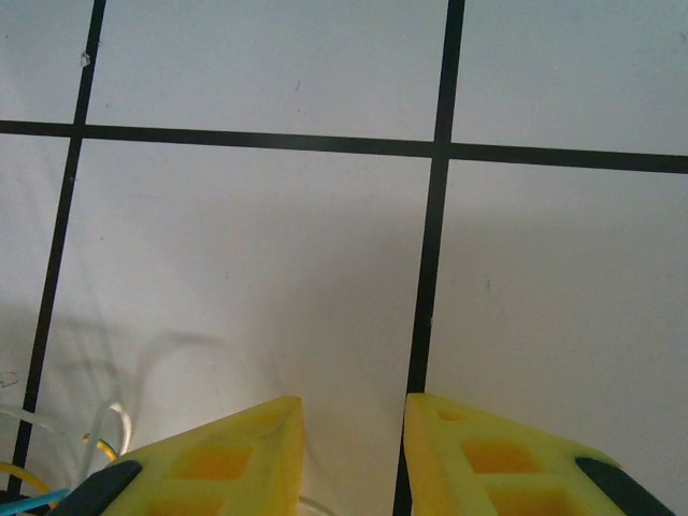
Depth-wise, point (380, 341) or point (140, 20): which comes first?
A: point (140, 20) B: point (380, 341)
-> B
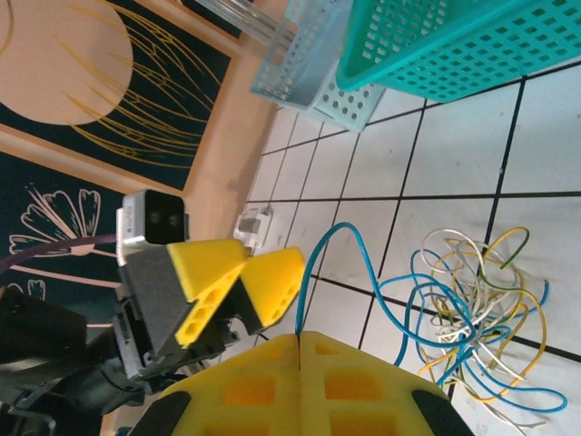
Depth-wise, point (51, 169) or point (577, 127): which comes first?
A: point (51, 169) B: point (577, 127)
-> B
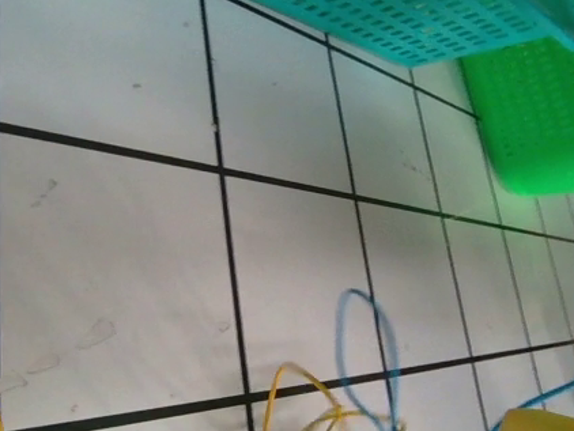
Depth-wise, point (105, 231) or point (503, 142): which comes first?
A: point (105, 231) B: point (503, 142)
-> A
